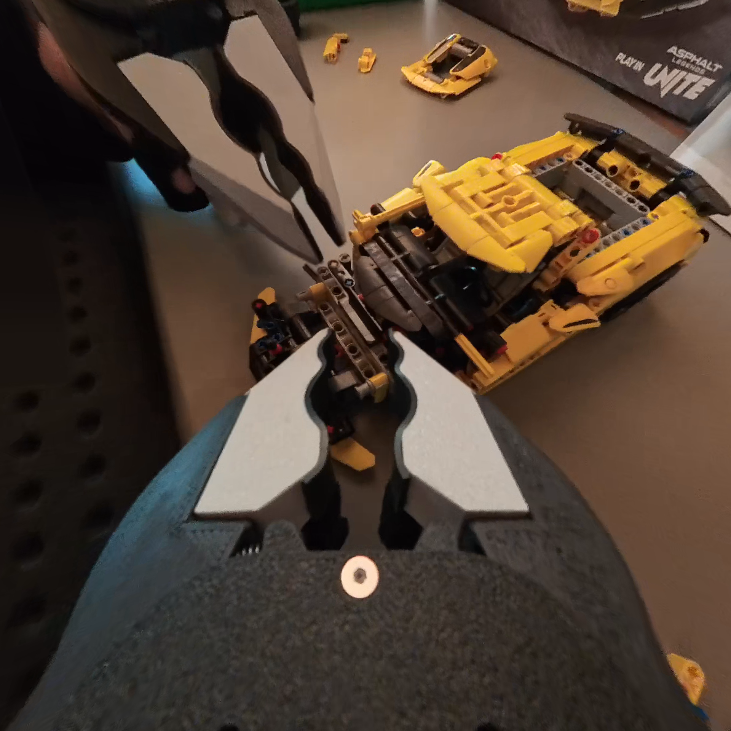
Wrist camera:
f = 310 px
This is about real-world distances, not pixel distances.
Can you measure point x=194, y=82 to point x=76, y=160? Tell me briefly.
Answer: About 16.4 centimeters apart.
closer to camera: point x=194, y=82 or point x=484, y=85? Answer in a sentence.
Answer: I'd say point x=194, y=82.
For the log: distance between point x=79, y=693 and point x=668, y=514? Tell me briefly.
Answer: About 22.1 centimeters, straight-line.
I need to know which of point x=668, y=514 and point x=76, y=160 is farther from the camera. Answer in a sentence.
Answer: Point x=76, y=160 is the farther one.
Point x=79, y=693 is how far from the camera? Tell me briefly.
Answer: Depth: 3.9 centimeters.
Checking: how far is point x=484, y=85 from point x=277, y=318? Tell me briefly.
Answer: ~37.4 centimeters
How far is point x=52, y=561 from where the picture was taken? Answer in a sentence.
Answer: Point x=52, y=561 sits about 11.6 centimeters away.
